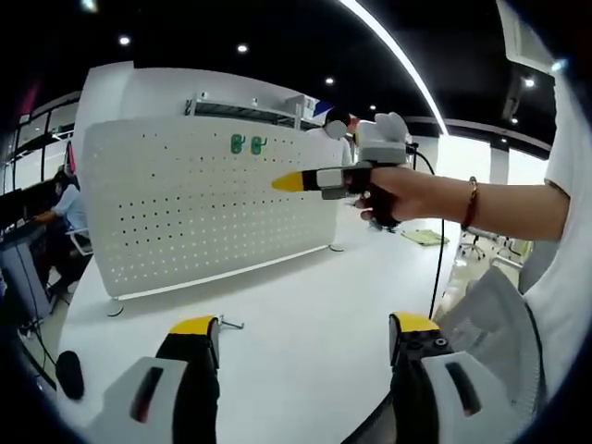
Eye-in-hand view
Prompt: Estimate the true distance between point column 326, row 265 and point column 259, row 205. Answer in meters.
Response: 0.255

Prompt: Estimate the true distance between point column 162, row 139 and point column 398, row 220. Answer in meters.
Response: 0.429

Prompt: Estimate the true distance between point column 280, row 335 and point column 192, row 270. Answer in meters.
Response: 0.250

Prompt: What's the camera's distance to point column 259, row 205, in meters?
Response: 0.470

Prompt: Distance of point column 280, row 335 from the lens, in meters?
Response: 0.294

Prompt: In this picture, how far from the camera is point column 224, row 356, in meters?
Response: 0.232

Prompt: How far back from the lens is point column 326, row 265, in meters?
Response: 0.553

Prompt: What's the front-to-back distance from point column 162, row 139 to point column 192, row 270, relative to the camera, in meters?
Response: 0.116

